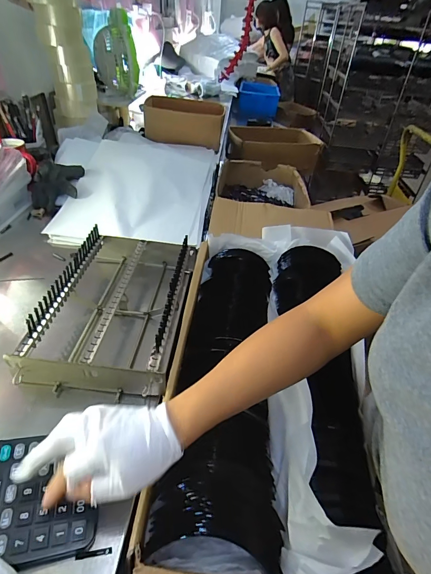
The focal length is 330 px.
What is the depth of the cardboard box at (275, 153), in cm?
151.7
